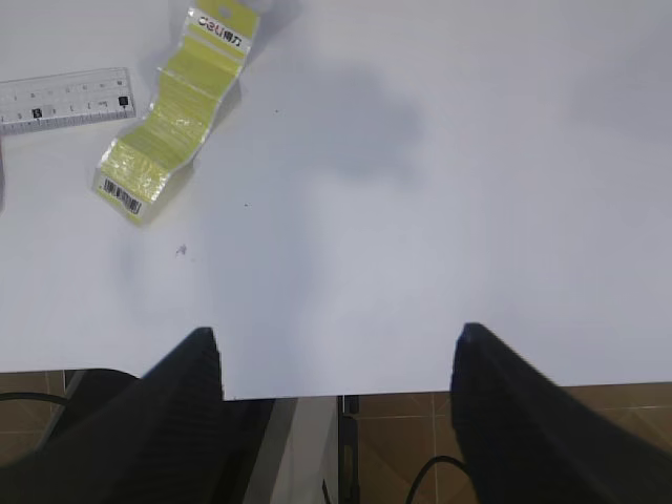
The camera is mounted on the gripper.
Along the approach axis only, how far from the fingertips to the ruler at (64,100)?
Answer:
Approx. 22.0 cm.
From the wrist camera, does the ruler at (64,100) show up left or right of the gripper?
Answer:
left
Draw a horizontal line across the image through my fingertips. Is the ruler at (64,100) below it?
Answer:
No.
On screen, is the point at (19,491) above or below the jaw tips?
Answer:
Below.
